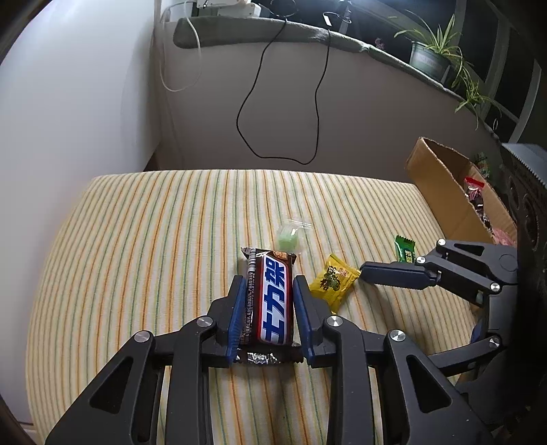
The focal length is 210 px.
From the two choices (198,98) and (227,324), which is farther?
(198,98)

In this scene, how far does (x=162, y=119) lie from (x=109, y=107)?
0.224 m

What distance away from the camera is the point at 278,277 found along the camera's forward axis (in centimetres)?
12.0

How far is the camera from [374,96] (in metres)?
0.421

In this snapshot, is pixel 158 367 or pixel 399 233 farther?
pixel 399 233

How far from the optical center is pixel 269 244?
0.524ft

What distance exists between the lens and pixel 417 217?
0.213 m

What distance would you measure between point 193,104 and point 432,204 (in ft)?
1.658

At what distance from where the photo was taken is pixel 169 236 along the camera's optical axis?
151 millimetres

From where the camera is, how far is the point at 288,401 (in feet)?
0.301

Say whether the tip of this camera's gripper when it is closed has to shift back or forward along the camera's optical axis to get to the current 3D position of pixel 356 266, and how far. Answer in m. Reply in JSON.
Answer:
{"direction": "forward", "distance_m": 0.027}

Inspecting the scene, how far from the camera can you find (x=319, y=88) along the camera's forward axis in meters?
0.405

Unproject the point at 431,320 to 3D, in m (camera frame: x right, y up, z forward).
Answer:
(0.142, -0.082, 0.130)

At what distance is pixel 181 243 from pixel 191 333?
0.304 ft

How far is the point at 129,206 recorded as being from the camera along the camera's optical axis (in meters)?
0.162

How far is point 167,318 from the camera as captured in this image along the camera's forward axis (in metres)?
0.113

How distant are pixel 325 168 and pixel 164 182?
50.8 cm

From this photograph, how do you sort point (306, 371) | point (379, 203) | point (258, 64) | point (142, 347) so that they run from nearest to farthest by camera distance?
point (142, 347)
point (306, 371)
point (379, 203)
point (258, 64)

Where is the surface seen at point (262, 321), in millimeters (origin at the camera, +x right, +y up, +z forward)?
(-4, -47, 99)

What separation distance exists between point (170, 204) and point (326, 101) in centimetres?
44.9

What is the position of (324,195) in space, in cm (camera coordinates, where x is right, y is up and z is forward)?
(5.4, 3.2, 20.4)

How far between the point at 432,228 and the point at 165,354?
0.940 feet

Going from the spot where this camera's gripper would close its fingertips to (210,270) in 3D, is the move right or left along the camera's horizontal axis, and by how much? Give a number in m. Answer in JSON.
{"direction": "left", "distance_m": 0.041}

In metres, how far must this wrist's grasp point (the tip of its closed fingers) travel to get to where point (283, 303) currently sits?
0.024

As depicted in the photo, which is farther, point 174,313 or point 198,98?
point 198,98

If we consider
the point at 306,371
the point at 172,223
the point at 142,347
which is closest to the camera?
the point at 142,347

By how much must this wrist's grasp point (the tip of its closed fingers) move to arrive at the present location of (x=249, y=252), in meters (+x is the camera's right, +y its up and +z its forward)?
(-0.013, 0.019, 0.003)
